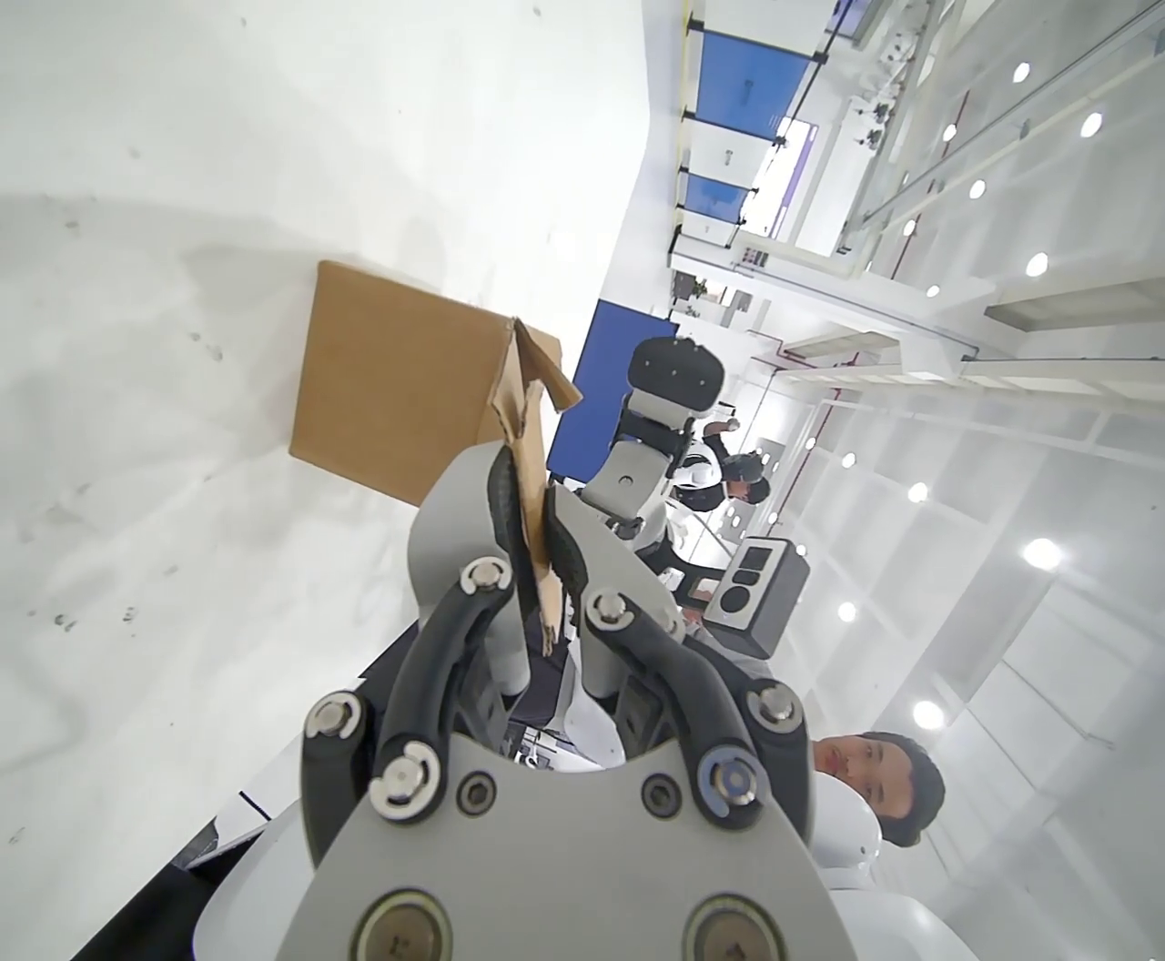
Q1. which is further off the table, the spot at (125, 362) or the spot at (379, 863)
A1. the spot at (379, 863)

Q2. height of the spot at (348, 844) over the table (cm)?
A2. 12.1 centimeters

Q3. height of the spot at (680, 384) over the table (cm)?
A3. 14.7 centimeters

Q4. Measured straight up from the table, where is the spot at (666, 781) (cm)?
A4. 15.7 centimeters

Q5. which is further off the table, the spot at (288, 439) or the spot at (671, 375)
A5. the spot at (671, 375)

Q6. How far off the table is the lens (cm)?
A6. 13.7 centimeters

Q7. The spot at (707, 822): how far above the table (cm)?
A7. 16.2 centimeters

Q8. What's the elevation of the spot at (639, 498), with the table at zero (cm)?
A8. 14.9 centimeters

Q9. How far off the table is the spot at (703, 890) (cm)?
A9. 16.2 centimeters

